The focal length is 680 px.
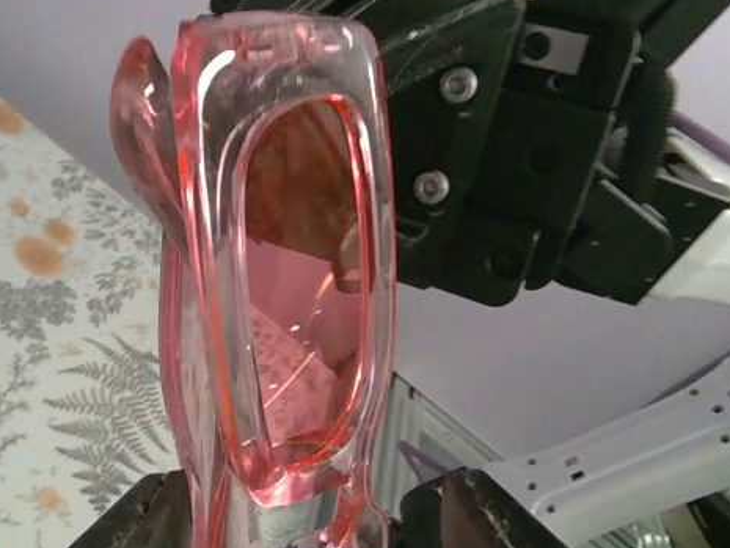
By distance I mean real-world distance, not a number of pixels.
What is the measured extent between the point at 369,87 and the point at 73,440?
1.431 feet

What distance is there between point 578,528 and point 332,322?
1.290ft

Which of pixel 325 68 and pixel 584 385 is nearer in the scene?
pixel 325 68

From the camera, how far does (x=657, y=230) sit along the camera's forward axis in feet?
0.804

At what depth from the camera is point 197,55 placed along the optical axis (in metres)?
0.072

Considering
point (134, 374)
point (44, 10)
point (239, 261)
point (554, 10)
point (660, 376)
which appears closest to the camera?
point (239, 261)

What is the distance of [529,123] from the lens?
157 millimetres

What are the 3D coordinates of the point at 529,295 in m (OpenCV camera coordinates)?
(0.175, 0.023, 0.750)

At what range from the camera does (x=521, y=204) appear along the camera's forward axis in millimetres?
162

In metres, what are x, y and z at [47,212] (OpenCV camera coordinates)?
(-0.282, -0.054, 0.578)

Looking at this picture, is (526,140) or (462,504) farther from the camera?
(526,140)

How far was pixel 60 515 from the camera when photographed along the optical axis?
0.414 m

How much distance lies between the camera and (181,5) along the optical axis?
2.055ft

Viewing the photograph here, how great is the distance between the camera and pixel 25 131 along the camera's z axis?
62.9 centimetres

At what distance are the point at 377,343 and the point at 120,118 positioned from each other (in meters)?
0.048

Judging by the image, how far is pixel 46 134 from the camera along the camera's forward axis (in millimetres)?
692

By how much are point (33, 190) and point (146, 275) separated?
0.413 feet
